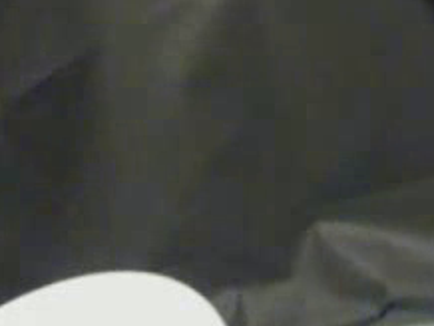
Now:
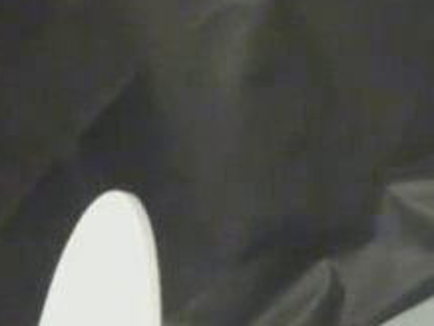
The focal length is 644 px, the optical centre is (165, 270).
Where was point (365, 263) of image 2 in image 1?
[273, 299]
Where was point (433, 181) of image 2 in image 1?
[361, 226]
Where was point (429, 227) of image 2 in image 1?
[346, 273]
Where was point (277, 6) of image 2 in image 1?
[236, 11]
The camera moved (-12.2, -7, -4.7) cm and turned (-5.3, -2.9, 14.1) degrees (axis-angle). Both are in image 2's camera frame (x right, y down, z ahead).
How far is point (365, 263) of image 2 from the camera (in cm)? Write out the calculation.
Same point in image 1: (273, 299)
Lens distortion: too large to triangulate
Depth by eye ≈ 102.1 cm
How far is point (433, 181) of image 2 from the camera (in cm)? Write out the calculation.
Same point in image 1: (361, 226)
Lens distortion: too large to triangulate
Depth by eye ≈ 91.6 cm
